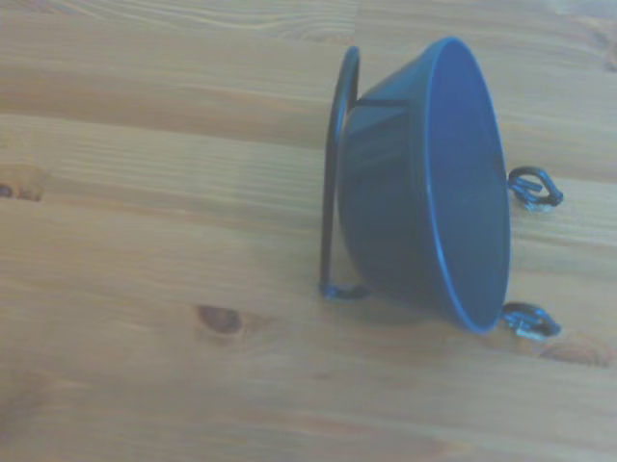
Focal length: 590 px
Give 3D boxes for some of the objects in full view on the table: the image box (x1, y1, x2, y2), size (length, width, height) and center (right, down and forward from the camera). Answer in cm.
- blue bowl: [322, 38, 563, 333]; [13.3, 9.9, 12.8]; [6.1, -1.9, 27.1] cm

